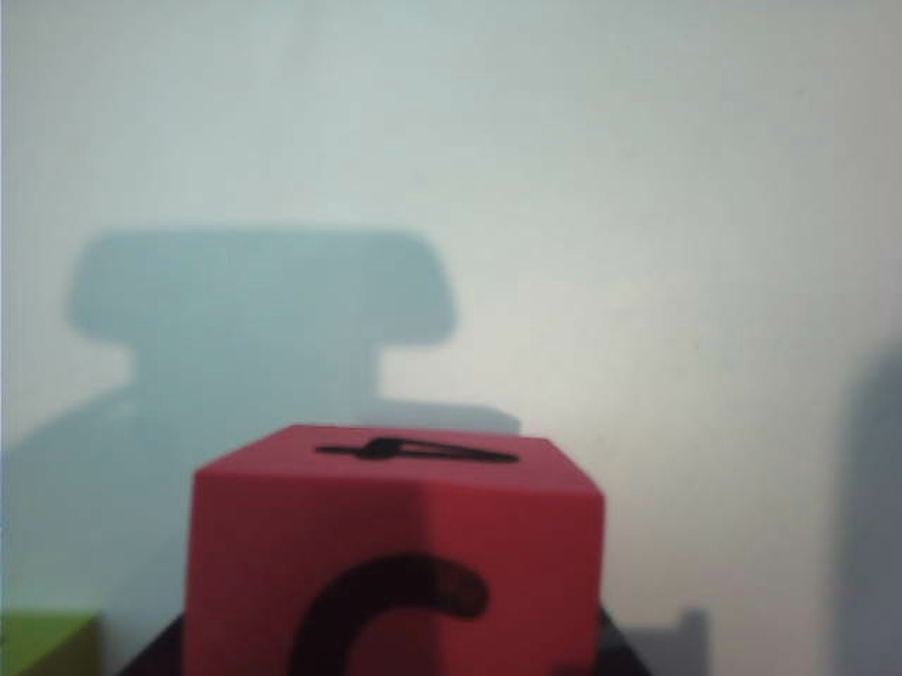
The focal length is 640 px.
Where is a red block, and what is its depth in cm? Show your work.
Location: (355, 555)
Edges: (190, 550), (601, 550)
Size in the image = 601 - 190 = 411 px
Physical size ≈ 5.1 cm
Distance = focal length × physical size / size in the image = 640 × 5.1 / 411 = 7.9 cm
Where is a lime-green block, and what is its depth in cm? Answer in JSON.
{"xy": [45, 644], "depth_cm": 13.4}
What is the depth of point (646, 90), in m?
0.141
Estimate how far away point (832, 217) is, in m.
0.142
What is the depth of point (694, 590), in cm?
14.6
